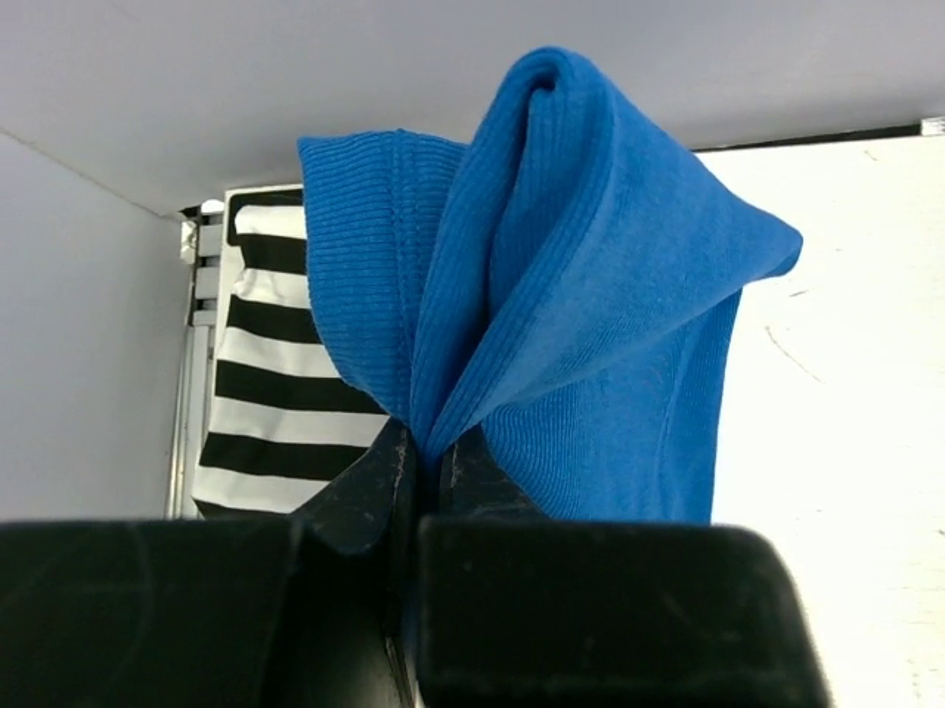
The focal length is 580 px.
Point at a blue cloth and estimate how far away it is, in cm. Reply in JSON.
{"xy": [533, 280], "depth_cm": 10.5}
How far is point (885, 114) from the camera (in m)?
0.30
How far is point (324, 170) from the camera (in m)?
0.12
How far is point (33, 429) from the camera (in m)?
0.29
